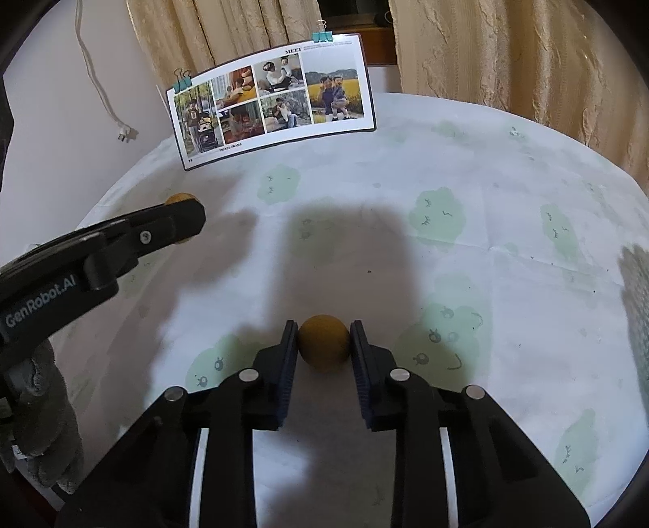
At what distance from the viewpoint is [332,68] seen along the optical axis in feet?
0.810

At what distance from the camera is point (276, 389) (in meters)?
0.073

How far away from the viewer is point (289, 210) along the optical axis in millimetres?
203

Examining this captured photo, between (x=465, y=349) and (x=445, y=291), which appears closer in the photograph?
(x=465, y=349)

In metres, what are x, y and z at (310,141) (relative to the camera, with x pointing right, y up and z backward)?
(-0.014, 0.162, -0.296)

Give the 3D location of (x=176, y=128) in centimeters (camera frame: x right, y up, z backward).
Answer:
(-22.4, 21.2, -29.3)

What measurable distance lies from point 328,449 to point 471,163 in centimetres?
27.1

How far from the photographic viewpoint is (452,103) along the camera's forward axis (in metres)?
0.283

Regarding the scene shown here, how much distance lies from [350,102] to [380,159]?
0.113 meters

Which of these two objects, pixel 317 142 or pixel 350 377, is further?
pixel 317 142

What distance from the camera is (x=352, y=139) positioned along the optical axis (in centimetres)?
27.9

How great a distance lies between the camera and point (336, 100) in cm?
27.2

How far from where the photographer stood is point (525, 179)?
0.602 ft

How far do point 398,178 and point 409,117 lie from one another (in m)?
0.180

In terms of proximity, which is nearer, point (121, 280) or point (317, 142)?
point (121, 280)

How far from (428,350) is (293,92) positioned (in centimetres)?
32.4

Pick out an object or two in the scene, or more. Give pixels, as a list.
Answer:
- white plug cord (122,129)

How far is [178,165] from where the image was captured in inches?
14.32
